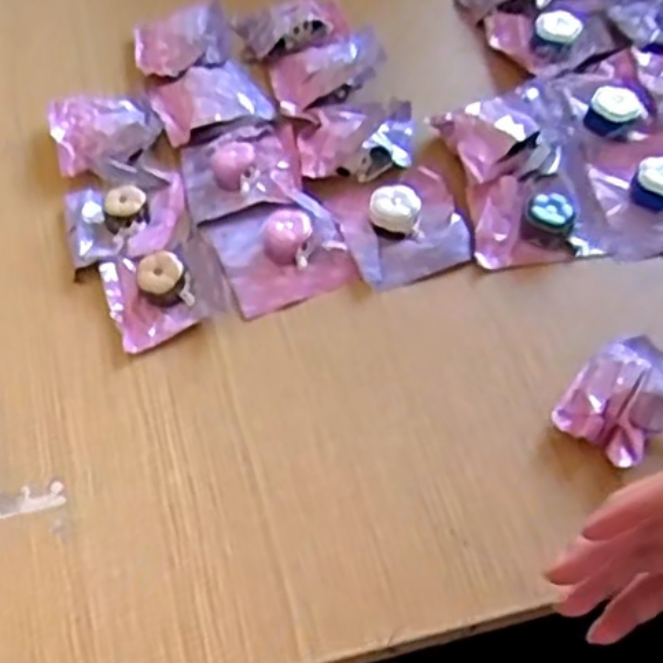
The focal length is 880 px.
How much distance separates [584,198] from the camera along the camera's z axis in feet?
2.05

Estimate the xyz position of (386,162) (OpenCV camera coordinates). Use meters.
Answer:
(0.039, -0.123, 0.648)

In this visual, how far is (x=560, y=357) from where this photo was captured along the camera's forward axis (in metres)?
0.57

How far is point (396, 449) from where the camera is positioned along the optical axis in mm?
538

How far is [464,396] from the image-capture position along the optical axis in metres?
0.56

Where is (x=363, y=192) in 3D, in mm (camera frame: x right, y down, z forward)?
(22, -100, 642)

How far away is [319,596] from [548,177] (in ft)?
1.07

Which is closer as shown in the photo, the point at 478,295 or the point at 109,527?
the point at 109,527

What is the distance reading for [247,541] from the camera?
0.50 m

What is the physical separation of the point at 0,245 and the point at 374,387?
305 mm

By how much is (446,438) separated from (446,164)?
20.9 centimetres

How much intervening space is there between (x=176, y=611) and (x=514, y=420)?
0.755 ft

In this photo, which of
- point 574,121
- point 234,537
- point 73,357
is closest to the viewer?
point 234,537

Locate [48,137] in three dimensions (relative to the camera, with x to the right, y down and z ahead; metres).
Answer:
(-0.225, -0.155, 0.681)

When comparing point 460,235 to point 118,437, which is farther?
point 460,235

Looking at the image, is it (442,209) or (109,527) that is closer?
(109,527)

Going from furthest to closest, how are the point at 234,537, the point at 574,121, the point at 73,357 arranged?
the point at 574,121 > the point at 73,357 > the point at 234,537

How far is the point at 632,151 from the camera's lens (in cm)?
64.7

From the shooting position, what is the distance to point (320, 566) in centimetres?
49.2

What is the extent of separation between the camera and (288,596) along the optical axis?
0.48 meters

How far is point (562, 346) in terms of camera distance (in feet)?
1.88

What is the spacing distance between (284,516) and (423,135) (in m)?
0.31

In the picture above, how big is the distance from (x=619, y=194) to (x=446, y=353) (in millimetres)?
176
